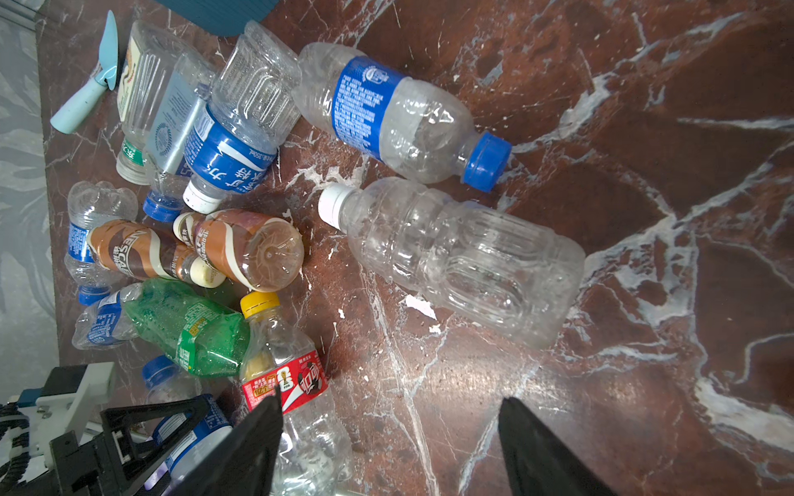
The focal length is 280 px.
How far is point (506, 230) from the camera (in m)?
0.143
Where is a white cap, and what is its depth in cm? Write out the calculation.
Location: (337, 191)
Opposite edges: (326, 222), (341, 184)
Span in the image = √((341 − 326)² + (222 − 184)²) = 41 px
Actual span ≈ 2.8 cm
Depth = focal length × actual span / span in the image = 280 × 2.8 / 41 = 19.1 cm
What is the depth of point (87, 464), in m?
0.213
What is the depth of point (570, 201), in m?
0.175
